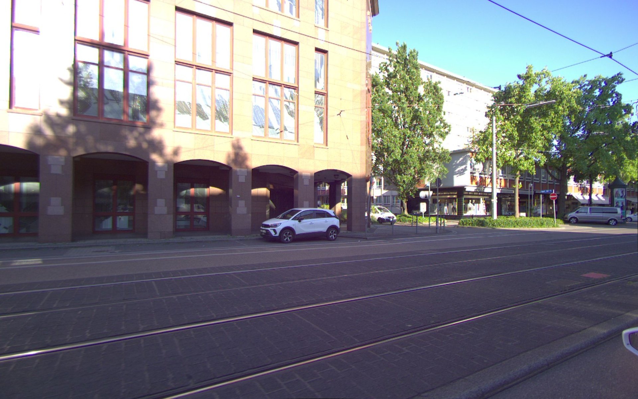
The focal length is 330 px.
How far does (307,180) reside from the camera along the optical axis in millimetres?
18591

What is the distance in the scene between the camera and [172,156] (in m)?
15.0

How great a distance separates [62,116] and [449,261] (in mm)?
14932

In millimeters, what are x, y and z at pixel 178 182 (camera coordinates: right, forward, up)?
(-7954, 18188, 1020)

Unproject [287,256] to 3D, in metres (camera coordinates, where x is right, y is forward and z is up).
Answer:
(-0.91, 8.65, -1.38)

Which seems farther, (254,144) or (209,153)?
(254,144)

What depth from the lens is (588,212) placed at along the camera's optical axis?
120ft

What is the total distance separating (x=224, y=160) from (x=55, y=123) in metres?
6.63

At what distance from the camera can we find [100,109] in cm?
1387

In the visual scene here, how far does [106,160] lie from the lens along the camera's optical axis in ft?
53.2

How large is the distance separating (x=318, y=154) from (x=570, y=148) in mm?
33856

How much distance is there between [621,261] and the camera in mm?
8377

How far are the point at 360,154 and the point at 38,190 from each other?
1654cm

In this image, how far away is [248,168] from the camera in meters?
16.8

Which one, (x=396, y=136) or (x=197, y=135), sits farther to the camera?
(x=396, y=136)

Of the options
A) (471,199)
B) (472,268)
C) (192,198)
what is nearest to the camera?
(472,268)

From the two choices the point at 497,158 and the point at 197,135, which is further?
the point at 497,158

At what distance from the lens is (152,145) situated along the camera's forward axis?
14533 mm

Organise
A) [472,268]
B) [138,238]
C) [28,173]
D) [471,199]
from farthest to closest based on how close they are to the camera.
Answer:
1. [471,199]
2. [28,173]
3. [138,238]
4. [472,268]

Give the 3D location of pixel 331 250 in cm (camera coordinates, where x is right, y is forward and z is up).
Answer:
(32, 1067, -151)

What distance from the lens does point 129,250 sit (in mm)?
10595

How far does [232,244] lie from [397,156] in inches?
1142

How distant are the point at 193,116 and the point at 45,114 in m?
5.48
